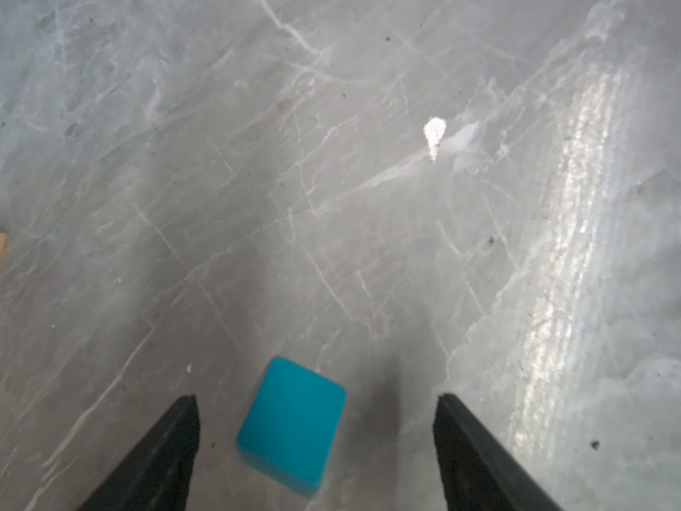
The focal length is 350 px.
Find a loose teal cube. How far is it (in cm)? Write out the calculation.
Position in the image: (293, 424)
Edge pixels: (249, 408), (332, 444)
Apparent span = sqrt((332 - 249)**2 + (444 - 408)**2) = 90 px
Physical span ~ 3.0 cm
Depth = focal length * physical span / apparent span = 350 * 3.0 / 90 = 11.7 cm
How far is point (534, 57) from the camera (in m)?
0.12
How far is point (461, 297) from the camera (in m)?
0.12
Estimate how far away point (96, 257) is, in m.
0.15
